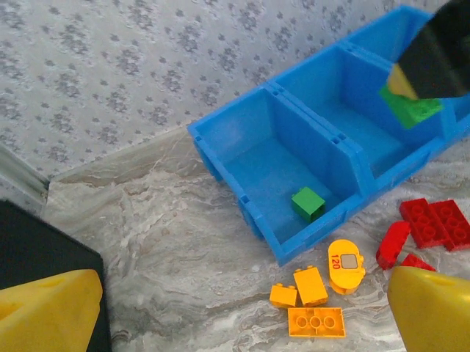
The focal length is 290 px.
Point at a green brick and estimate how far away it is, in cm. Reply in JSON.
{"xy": [308, 203], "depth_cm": 41.8}
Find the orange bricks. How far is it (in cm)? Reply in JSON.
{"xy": [316, 321], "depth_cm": 34.6}
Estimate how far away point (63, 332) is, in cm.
7.6
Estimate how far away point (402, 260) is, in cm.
37.8
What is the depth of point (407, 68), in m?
0.23
